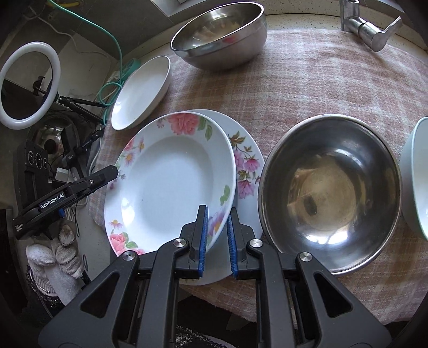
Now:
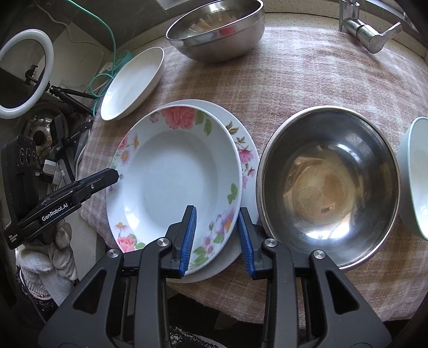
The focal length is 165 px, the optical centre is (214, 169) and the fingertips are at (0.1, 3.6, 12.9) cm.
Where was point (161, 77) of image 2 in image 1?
[170, 86]
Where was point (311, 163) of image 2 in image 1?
[315, 170]
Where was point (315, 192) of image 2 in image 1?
[319, 198]
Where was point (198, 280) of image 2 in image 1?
[211, 282]
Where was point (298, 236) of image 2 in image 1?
[301, 240]
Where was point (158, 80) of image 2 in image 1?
[167, 89]
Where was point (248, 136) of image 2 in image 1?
[254, 145]
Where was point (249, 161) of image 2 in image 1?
[256, 169]
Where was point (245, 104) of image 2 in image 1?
[252, 112]
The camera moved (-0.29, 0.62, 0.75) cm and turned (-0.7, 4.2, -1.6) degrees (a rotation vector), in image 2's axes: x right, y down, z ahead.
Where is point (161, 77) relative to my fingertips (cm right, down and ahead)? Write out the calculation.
Match in image 1: (170, 86)
Lens distortion: too large to triangulate
Estimated depth ≈ 25.6 cm
Right of the camera ≈ -9.6 cm
Down from the camera ≈ -16.7 cm
From the fingertips = (right, down, depth) - fingertips = (-9.6, -16.7, 25.6) - (0.1, 3.6, 12.9) = (-9.7, -20.3, 12.7) cm
Would the fingertips close on that exact spot? no
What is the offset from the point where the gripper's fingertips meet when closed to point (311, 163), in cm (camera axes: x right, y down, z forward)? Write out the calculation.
Match in image 1: (315, 170)
Lens distortion: too large to triangulate
Estimated depth ≈ 12.1 cm
Right of the camera ≈ 8.1 cm
Down from the camera ≈ -0.5 cm
From the fingertips = (right, down, depth) - fingertips = (8.1, -0.5, 12.1) - (0.1, 3.6, 12.9) = (8.0, -4.1, -0.8) cm
Would the fingertips close on that exact spot? no
